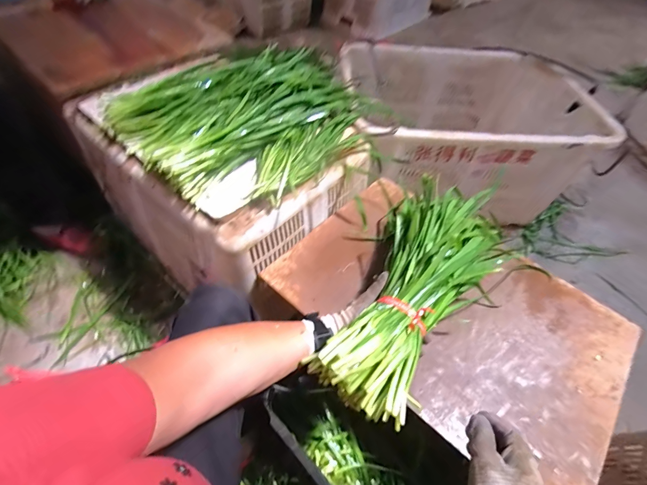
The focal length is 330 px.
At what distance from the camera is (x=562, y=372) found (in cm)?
51.5

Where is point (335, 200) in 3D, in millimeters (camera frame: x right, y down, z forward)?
(25, -86, 684)

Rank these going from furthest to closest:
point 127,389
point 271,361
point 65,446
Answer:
point 271,361
point 127,389
point 65,446

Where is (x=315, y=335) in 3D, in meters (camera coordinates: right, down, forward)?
(-0.011, 0.126, 0.455)

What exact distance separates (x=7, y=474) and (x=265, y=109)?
1.945ft

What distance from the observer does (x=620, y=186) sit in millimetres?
1133

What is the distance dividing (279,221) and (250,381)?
0.279 metres

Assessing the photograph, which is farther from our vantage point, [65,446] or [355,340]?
[355,340]

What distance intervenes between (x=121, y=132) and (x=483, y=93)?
1.134 metres

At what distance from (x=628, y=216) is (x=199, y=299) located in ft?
4.314

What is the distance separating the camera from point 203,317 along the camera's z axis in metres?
0.445

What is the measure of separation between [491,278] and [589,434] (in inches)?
9.92

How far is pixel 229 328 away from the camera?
0.389 metres

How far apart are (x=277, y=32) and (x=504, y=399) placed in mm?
2032

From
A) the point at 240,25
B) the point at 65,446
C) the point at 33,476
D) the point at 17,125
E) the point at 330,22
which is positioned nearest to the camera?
the point at 33,476

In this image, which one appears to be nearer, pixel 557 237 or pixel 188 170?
pixel 188 170

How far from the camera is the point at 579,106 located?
39.00 inches

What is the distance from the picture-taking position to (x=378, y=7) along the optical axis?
6.060 feet

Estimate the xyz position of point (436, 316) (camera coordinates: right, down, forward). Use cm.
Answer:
(15.7, 10.3, 46.2)

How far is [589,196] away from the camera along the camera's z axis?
3.954 ft

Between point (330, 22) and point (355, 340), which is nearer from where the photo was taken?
point (355, 340)

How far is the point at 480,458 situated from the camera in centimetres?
33.1

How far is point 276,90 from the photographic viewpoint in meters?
0.665
